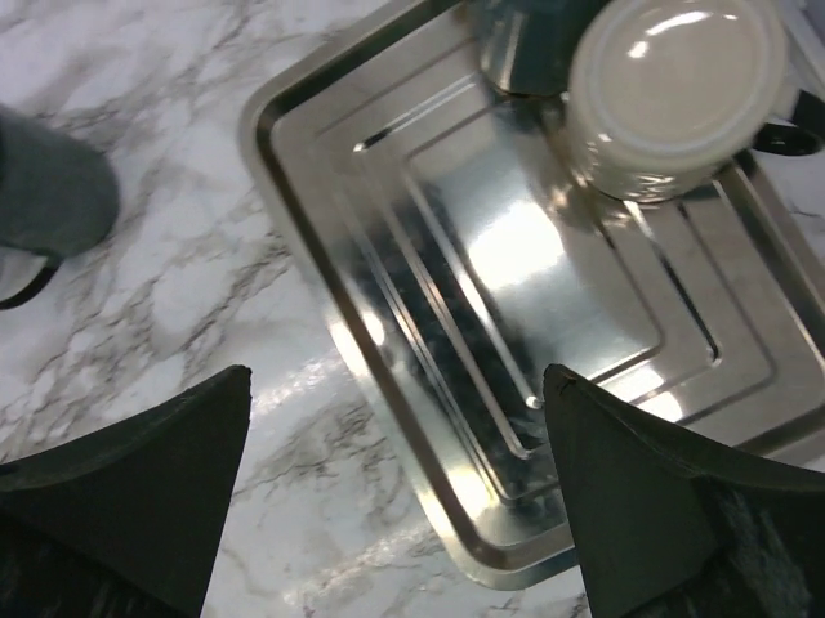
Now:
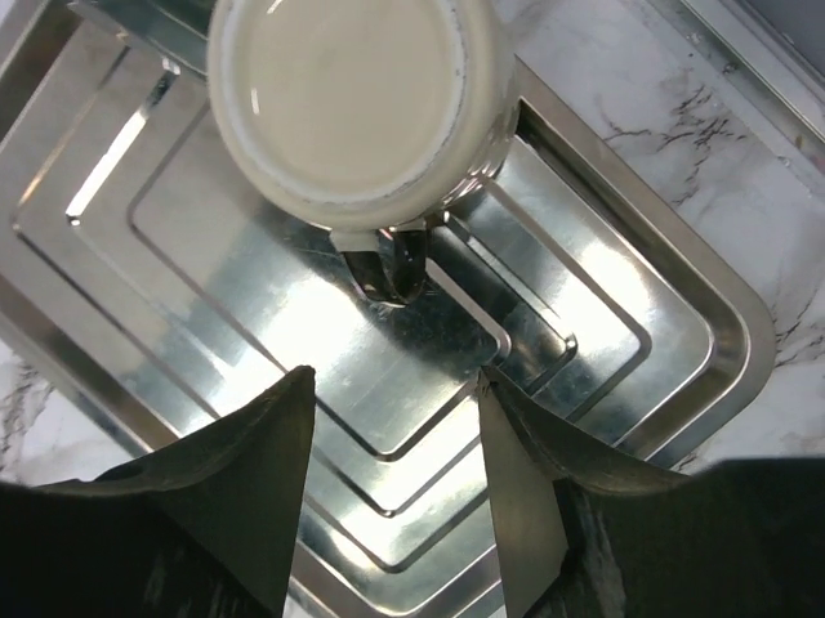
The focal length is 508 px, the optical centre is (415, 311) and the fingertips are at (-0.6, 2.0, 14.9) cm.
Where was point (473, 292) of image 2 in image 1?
[646, 288]
